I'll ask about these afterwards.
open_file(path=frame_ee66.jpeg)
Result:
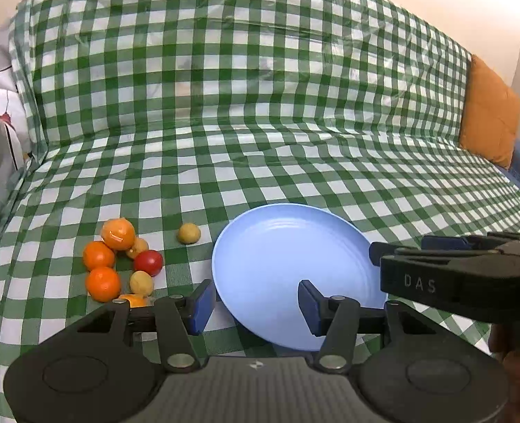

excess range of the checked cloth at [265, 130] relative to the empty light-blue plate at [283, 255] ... 24.1cm
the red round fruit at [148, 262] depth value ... 26.0cm
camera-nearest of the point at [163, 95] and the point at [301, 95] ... The point at [163, 95]
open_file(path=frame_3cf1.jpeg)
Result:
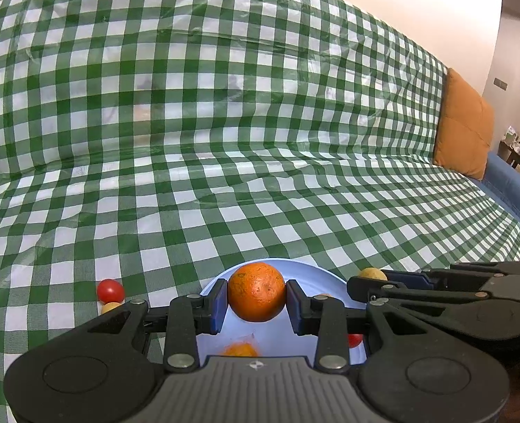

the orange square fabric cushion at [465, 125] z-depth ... 82.0cm
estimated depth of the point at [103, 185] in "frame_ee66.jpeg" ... 36.3cm
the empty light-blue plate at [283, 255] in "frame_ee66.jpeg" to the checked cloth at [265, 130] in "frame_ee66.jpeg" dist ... 33.6cm
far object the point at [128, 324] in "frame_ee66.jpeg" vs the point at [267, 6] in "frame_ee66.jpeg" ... The point at [267, 6] in "frame_ee66.jpeg"
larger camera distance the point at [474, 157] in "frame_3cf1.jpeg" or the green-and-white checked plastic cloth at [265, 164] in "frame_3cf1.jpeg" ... The point at [474, 157] in "frame_3cf1.jpeg"
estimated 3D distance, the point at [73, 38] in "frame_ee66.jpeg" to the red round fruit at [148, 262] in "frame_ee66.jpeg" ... 50.7cm
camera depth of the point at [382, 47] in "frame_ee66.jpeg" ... 57.4cm
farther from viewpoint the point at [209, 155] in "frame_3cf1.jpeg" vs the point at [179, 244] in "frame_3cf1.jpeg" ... The point at [209, 155] in "frame_3cf1.jpeg"
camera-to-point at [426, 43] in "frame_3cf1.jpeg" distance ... 71.4cm
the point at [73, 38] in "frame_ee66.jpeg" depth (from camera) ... 34.0cm
